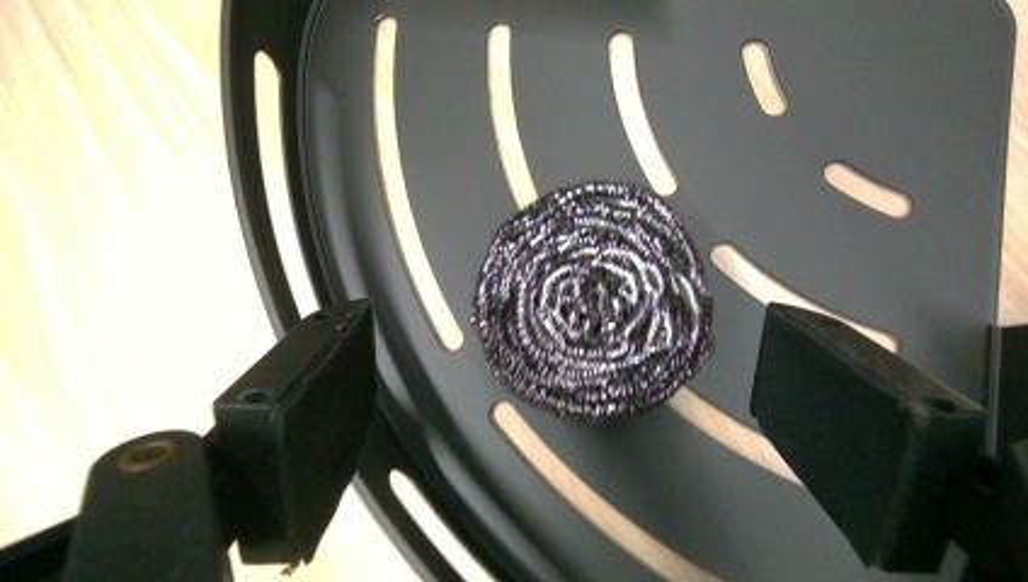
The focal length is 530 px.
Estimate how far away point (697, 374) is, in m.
0.150
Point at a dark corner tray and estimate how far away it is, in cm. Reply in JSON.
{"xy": [893, 66], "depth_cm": 15.3}
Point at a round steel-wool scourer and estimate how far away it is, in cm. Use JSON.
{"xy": [595, 304], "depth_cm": 11.8}
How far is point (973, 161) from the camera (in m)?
0.146
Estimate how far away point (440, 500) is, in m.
0.156
